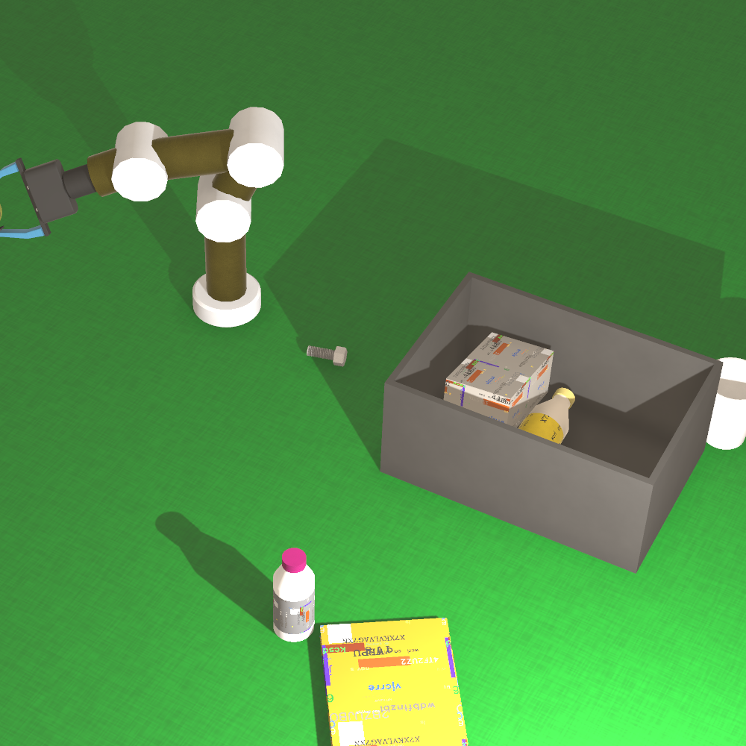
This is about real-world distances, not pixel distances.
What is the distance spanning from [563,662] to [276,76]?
133.2 cm

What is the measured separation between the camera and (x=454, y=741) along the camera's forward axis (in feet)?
7.431

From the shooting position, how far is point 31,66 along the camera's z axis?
329.2 centimetres

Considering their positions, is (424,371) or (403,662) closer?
(403,662)

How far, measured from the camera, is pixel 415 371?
257.0 cm

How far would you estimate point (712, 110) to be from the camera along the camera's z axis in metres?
3.262

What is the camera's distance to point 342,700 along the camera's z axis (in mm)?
2304

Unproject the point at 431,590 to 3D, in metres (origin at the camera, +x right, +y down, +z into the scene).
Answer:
(0.076, 0.283, 2.462)

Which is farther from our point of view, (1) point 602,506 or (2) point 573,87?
(2) point 573,87

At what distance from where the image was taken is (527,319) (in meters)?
2.657

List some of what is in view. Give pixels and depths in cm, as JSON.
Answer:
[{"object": "cup", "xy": [729, 406], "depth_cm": 259.4}, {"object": "bolt", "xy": [329, 353], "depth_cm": 275.9}]

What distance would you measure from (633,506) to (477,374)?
0.977ft

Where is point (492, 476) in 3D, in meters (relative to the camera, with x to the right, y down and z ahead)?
(0.159, 0.137, 2.509)

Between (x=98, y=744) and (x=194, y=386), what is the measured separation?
0.627 meters

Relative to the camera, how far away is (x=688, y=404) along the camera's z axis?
2.612 m

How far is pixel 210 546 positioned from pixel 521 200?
2.894 ft

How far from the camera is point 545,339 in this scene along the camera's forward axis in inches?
104.86

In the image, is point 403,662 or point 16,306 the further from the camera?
point 16,306
